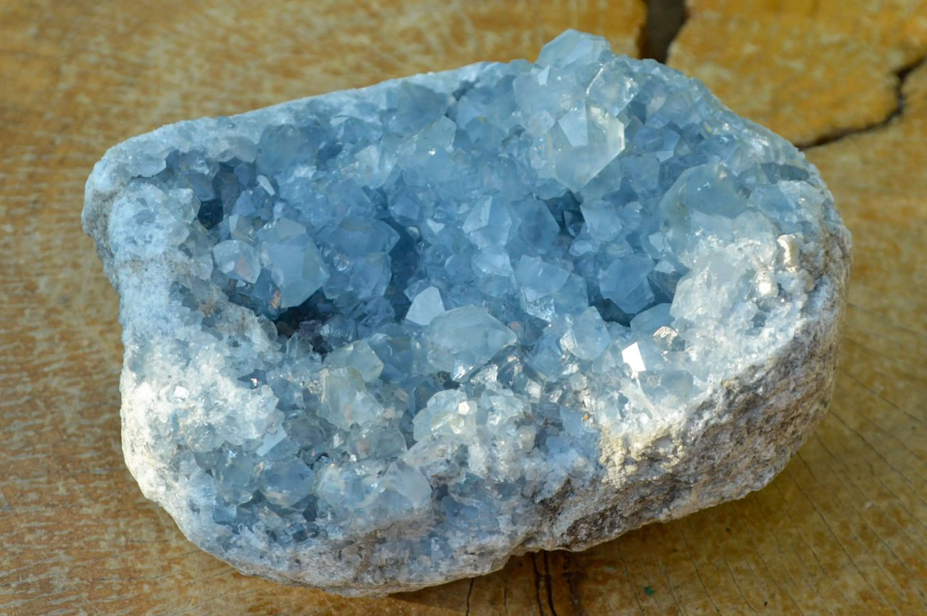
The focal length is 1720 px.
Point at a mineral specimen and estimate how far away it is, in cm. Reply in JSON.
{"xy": [467, 315], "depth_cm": 31.3}
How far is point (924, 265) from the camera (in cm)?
40.1
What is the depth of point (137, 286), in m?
0.322
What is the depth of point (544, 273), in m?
0.322
